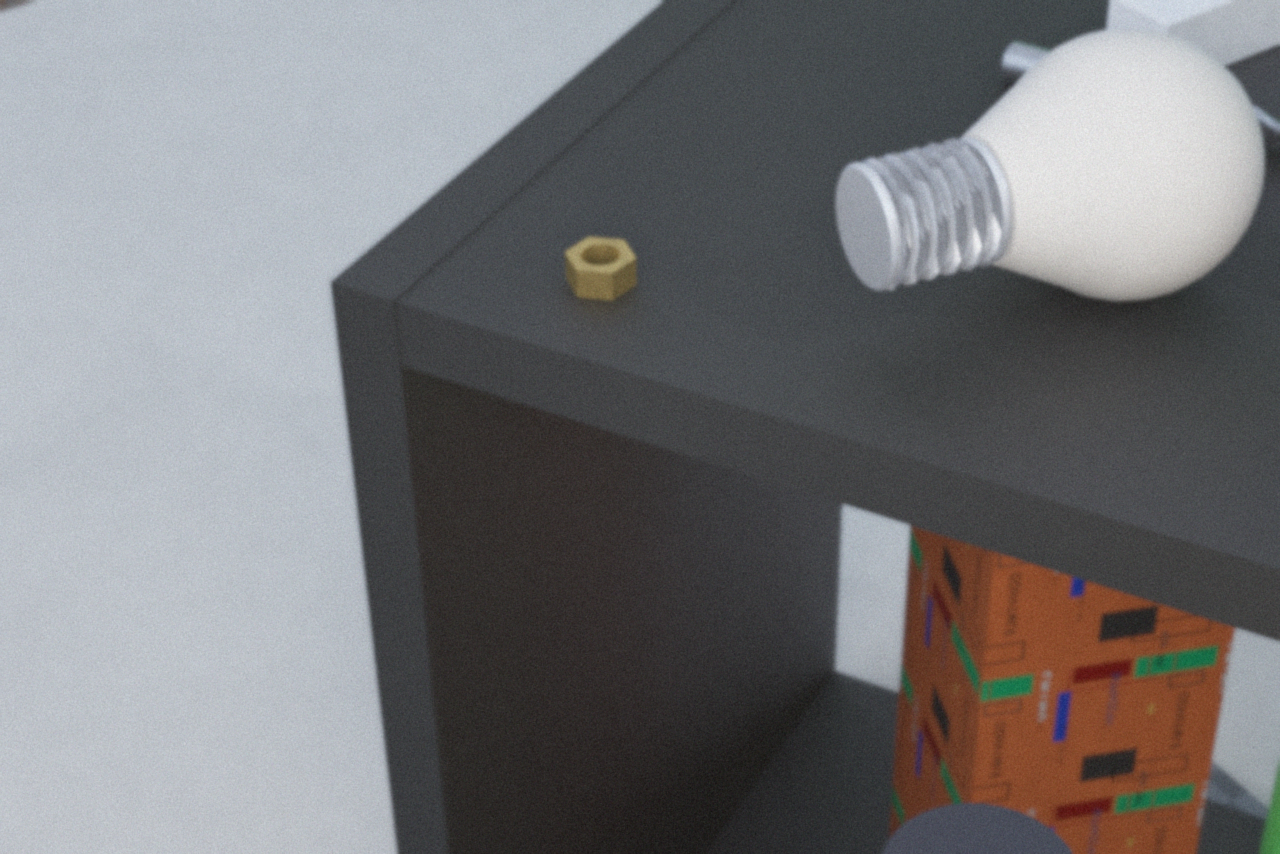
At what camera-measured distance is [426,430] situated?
50.4 centimetres

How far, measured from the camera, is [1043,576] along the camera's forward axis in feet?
1.96

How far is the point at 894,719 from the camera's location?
2.610 ft

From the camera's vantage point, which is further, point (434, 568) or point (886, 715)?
point (886, 715)

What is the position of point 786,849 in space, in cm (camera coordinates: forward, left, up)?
(74.8, -4.7, -13.6)

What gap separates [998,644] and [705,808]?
0.16 meters

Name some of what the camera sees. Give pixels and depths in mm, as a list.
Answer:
- nut (600, 268): 473 mm

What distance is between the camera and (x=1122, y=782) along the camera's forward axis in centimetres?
65.1

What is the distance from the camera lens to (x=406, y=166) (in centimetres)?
113.6

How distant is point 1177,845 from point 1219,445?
0.885 ft

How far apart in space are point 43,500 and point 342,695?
0.575 feet

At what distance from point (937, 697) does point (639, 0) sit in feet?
2.27

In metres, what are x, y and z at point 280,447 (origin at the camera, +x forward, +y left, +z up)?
(0.954, 0.147, -0.008)

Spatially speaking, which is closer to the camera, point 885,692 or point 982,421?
point 982,421

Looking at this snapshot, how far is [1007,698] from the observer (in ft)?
2.04

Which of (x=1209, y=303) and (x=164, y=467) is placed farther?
(x=164, y=467)

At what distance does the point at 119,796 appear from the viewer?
0.80 meters

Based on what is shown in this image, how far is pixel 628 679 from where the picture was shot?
0.65 meters
